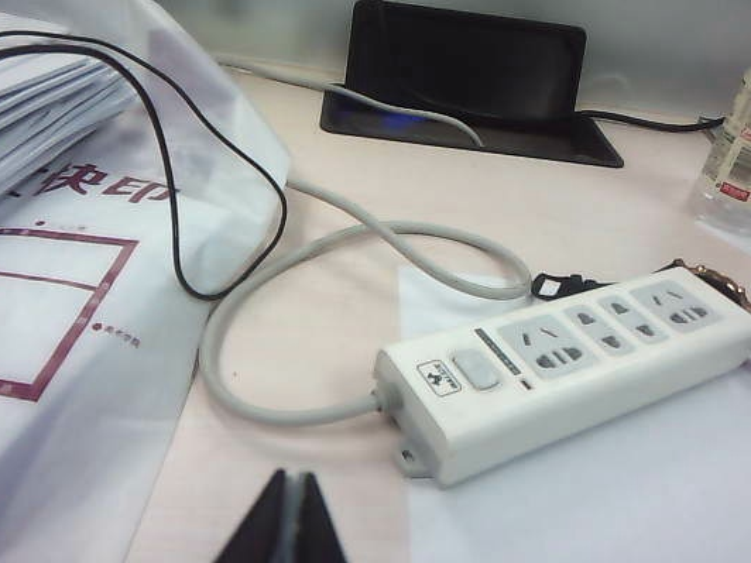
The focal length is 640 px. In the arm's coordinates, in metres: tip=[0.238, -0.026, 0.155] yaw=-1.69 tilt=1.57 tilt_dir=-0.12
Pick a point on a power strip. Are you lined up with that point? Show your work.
Power strip: at (487, 392)
Where the gripper would land, going straight down: below the image
Offset right in the image ≈ 0.071 m
Offset up in the image ≈ 0.131 m
Image right, in the arm's axes = (cos(yaw), sin(yaw)) = (cos(-1.69), sin(-1.69)) = (-0.119, -0.993)
Image up, in the arm's axes = (-sin(yaw), cos(yaw)) = (0.993, -0.119)
Move = offset right × image right + offset up × image up = 0.071 × (-0.119, -0.993) + 0.131 × (0.993, -0.119) = (0.122, -0.086) m
Goal = tip + move = (0.238, -0.026) + (0.122, -0.086) = (0.360, -0.112) m
Length of the move = √(0.122² + (-0.086)²) = 0.149 m
Lined up (within 0.02 m)? 0.149 ≥ 0.02, so no
